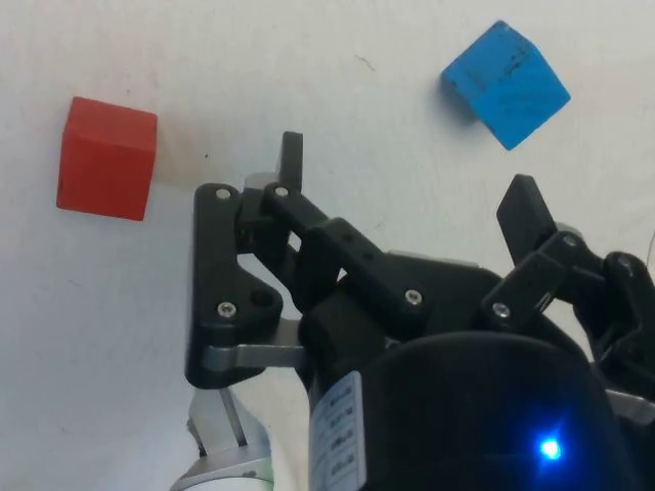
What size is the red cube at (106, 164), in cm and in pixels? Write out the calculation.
Actual span: about 6.7 cm
Endpoints: (99, 214), (115, 105)
Apparent span = sqrt((115 - 99)^2 + (214 - 105)^2) = 110 px
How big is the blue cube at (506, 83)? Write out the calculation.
Actual span: about 6.8 cm
Endpoints: (472, 45), (542, 123)
Apparent span = sqrt((542 - 472)^2 + (123 - 45)^2) = 105 px
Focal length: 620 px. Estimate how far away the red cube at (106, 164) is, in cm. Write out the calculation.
Depth = focal length * actual span / apparent span = 620 * 6.7 / 110 = 37.8 cm
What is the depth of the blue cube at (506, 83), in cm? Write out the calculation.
Depth = focal length * actual span / apparent span = 620 * 6.8 / 105 = 40.2 cm
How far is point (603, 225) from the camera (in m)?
0.525
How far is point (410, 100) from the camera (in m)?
0.422
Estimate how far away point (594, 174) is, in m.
0.492
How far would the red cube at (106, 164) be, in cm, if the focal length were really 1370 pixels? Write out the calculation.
Depth = focal length * actual span / apparent span = 1370 * 6.7 / 110 = 83.4 cm
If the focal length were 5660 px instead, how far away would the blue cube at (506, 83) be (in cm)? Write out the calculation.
Depth = focal length * actual span / apparent span = 5660 * 6.8 / 105 = 366.6 cm
